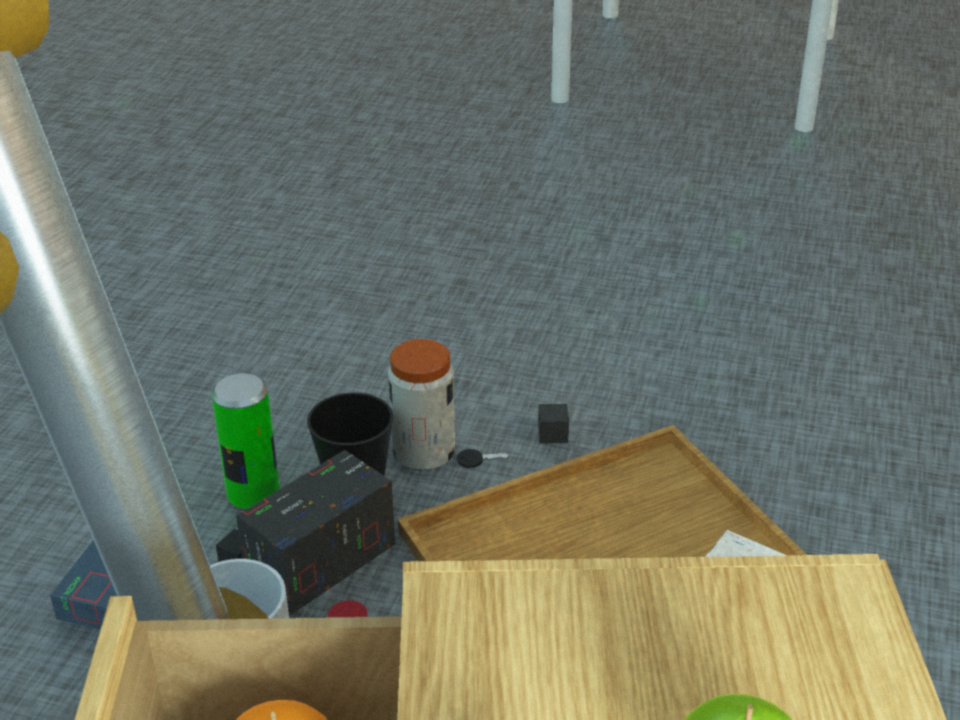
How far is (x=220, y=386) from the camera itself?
4.128ft

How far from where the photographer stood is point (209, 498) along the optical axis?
4.365ft

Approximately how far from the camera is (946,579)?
1.231m

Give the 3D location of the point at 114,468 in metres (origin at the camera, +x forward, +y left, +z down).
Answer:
(0.855, 0.235, 0.070)

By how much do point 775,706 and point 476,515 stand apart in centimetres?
70.9

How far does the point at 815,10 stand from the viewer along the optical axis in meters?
1.903

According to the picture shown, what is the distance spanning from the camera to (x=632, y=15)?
2.404 m

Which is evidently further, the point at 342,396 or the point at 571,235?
the point at 571,235

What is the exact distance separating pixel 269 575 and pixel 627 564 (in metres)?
0.464

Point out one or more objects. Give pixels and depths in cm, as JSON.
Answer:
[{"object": "jar", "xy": [422, 404], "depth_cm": 130.9}, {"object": "cup", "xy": [352, 427], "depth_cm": 135.8}]

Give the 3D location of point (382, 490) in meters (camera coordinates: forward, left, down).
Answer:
(1.223, 0.090, 0.120)

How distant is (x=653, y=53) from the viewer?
7.412ft

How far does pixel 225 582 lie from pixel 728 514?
48.9 cm

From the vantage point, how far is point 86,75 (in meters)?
2.197

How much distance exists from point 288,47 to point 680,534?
133.9cm

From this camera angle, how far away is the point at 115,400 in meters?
0.842

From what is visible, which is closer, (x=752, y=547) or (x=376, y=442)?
(x=752, y=547)

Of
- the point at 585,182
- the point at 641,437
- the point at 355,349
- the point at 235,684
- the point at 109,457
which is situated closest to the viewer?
the point at 235,684
